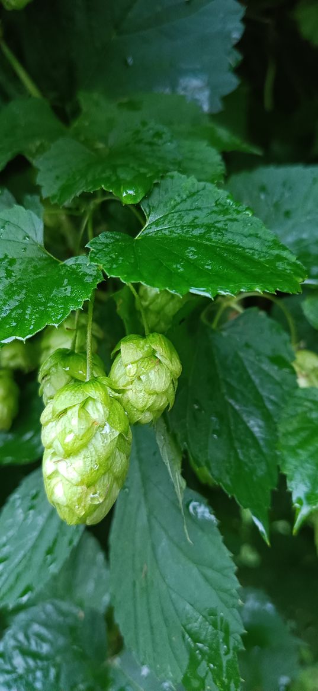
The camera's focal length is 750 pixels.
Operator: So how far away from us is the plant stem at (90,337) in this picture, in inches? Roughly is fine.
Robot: 8
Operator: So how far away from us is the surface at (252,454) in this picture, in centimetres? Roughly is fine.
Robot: 25
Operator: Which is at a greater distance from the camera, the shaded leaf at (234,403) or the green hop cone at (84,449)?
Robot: shaded leaf
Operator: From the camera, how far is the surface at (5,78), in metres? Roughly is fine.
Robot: 0.33
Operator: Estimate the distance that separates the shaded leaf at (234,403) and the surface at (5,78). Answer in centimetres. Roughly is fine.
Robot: 18
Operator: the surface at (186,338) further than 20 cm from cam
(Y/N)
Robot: Y.
